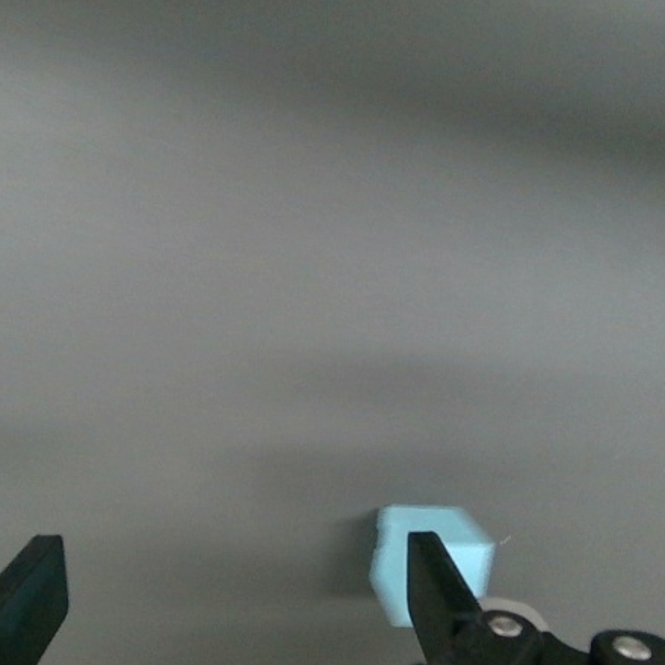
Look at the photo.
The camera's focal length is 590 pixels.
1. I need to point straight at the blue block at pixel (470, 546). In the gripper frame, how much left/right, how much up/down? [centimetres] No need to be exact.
Shift 14 centimetres right and 9 centimetres down.
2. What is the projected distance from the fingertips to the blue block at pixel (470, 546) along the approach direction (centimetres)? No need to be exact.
I'd say 23 centimetres.
